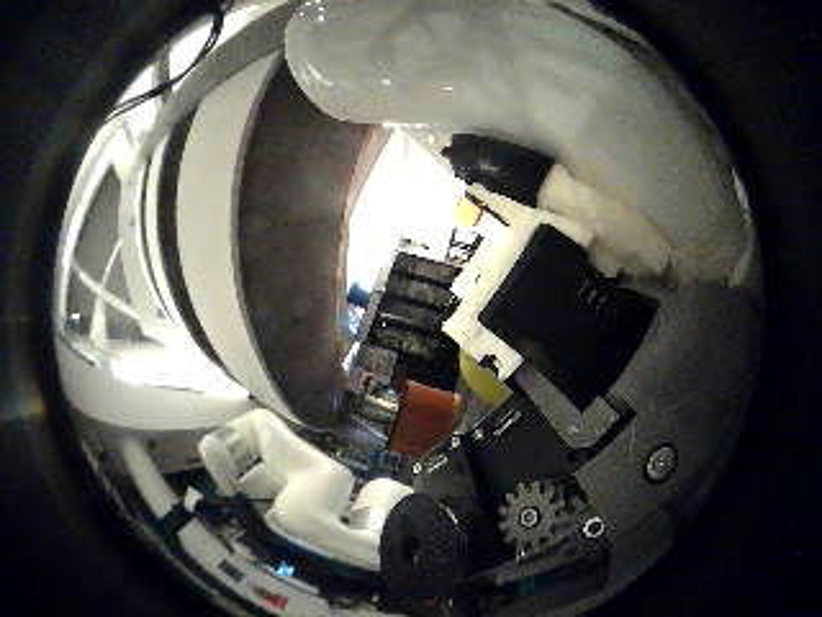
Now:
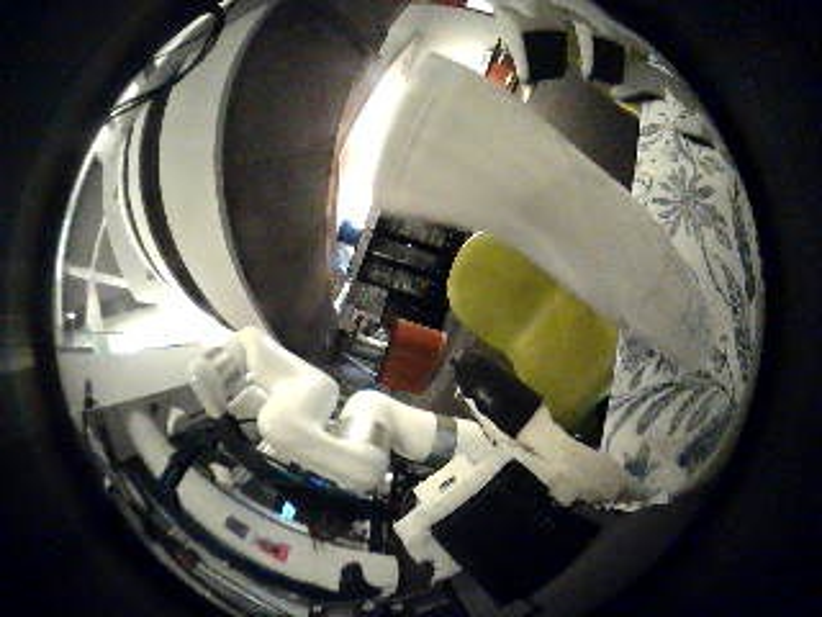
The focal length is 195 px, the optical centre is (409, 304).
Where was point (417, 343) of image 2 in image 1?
[429, 406]
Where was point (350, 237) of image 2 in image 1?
[360, 299]
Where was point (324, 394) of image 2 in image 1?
[340, 487]
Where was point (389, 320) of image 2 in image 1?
[399, 382]
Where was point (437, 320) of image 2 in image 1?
[450, 382]
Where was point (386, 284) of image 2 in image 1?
[396, 345]
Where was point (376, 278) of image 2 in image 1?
[385, 339]
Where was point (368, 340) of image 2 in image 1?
[377, 402]
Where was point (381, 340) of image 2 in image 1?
[390, 402]
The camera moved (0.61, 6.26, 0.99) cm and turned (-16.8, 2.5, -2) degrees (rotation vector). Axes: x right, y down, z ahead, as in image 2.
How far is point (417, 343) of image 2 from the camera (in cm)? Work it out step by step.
In image 1: (429, 406)
Lens distortion: small
Without the rotation = (429, 406) rotated by (16.8, -2.5, 2) degrees = (417, 341)
Shift in y = 341 − 343 = -2 px, too small to triangulate
Estimated depth ≈ 274.8 cm
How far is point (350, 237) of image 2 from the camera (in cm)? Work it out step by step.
In image 1: (360, 299)
Lens distortion: small
Without the rotation = (360, 299) rotated by (16.8, -2.5, 2) degrees = (349, 237)
Shift in x = 349 − 350 = -1 px, too small to triangulate
Estimated depth ≈ 357.6 cm
